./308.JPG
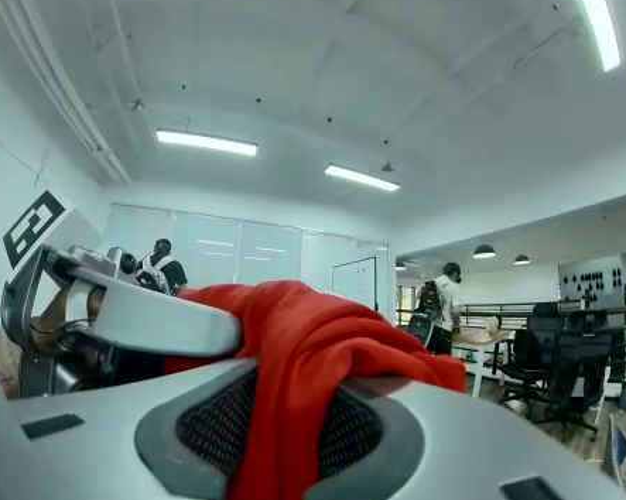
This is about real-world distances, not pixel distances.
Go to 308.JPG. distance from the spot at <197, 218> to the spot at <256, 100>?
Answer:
around 209 cm
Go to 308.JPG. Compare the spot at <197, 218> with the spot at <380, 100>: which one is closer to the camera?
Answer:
the spot at <380, 100>
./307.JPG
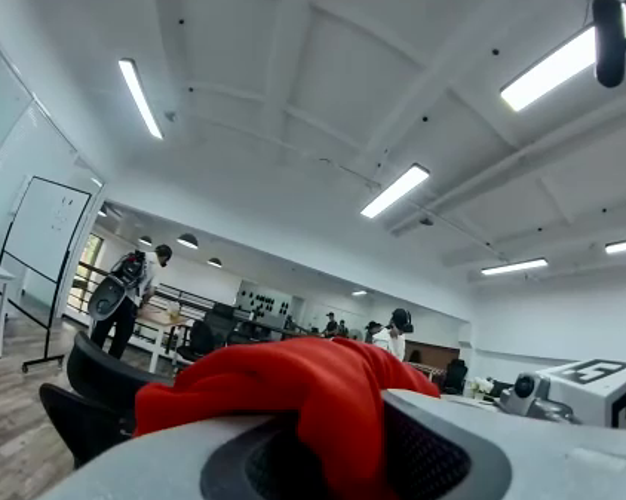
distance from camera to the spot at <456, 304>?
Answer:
around 472 cm
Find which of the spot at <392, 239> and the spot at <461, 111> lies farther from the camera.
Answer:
the spot at <392, 239>
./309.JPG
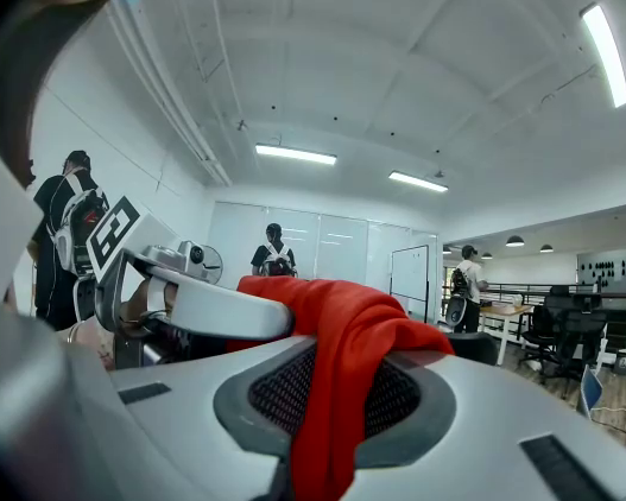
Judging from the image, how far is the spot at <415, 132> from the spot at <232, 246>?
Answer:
around 424 cm
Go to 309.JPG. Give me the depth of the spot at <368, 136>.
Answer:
around 298 cm
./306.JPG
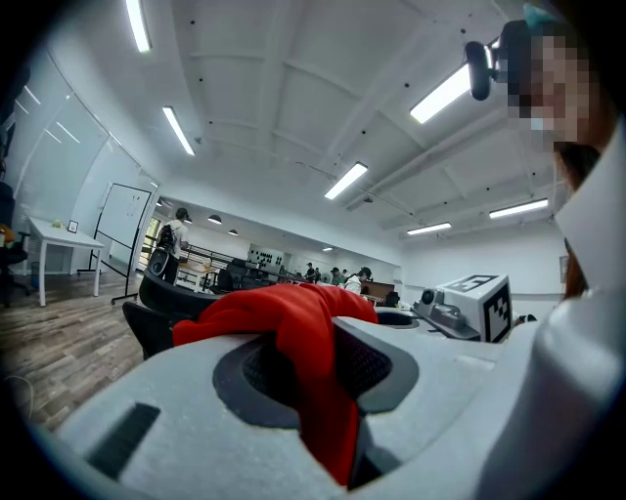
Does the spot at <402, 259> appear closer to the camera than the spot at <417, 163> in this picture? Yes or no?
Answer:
no
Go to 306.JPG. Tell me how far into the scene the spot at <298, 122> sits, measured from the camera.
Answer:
around 240 cm
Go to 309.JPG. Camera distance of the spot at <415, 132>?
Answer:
around 263 cm
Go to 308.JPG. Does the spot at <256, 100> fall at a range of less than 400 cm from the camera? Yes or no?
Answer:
yes
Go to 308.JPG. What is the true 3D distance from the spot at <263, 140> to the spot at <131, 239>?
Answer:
around 273 cm
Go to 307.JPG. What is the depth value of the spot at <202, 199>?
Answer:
around 402 cm
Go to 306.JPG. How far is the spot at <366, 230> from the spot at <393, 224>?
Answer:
around 99 cm
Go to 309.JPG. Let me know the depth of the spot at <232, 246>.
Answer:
around 360 cm
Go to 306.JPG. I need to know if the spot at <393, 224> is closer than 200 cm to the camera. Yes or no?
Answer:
no
